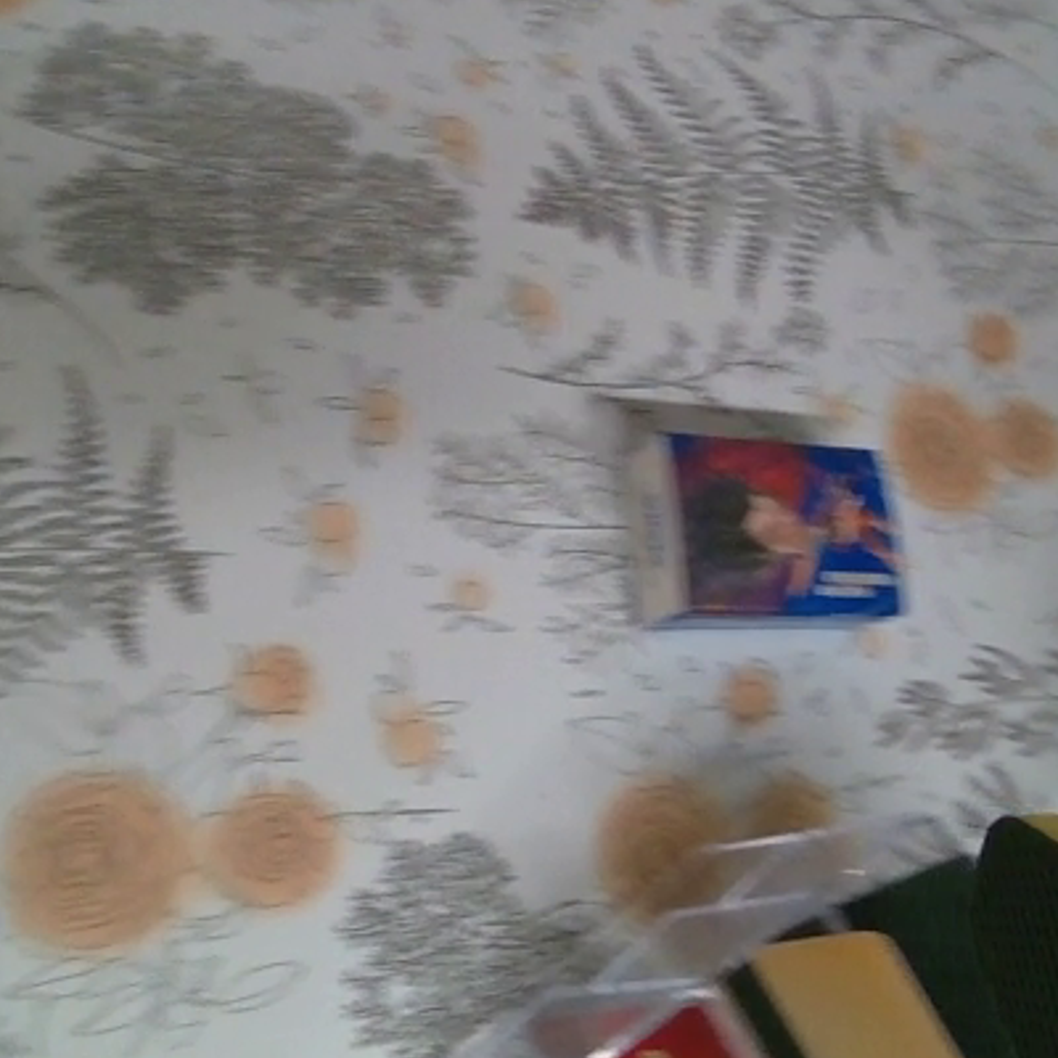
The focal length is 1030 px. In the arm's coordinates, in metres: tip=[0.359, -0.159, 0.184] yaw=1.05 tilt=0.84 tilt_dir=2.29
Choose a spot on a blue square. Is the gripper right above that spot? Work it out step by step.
Blue square: pixel (760, 527)
Spot straight below the gripper: (239, 854)
Error right in the picture: about 0.133 m
Error up in the picture: about 0.083 m
Picture right, in the arm's axes = (cos(yaw), sin(yaw)) = (cos(1.05), sin(1.05)) = (0.498, 0.867)
Picture up, in the arm's axes = (-sin(yaw), cos(yaw)) = (-0.867, 0.498)
Move = error right * picture right + error up * picture up = 0.133 * (0.498, 0.867) + 0.083 * (-0.867, 0.498) = (-0.006, 0.157) m
Target = tip + move = (0.359, -0.159) + (-0.006, 0.157) = (0.353, -0.002) m
Distance to move = sqrt((-0.006)^2 + 0.157^2) = 0.157 m
Lined up (within 0.02 m)? 0.157 >= 0.02, so no
